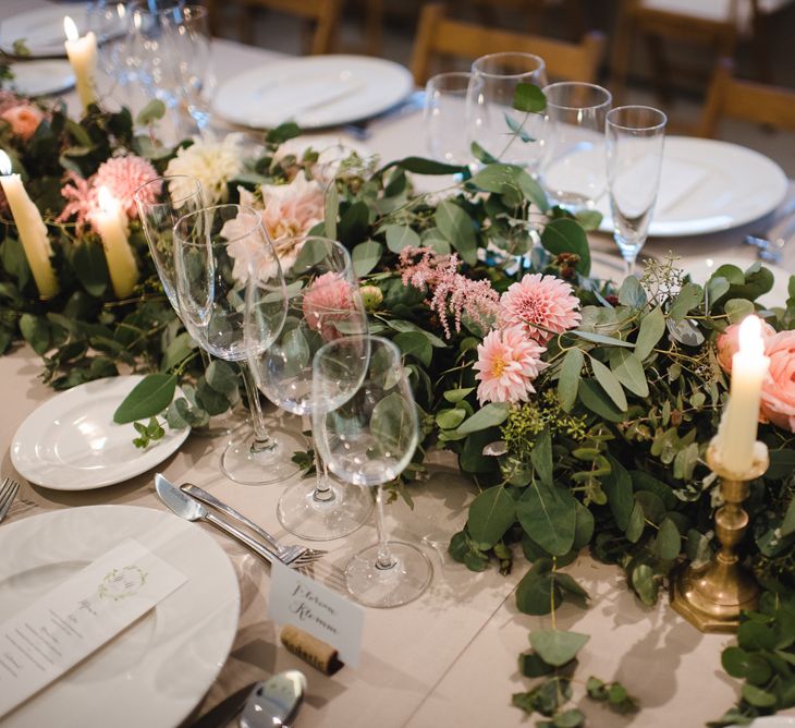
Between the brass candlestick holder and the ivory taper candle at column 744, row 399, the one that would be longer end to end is the brass candlestick holder.
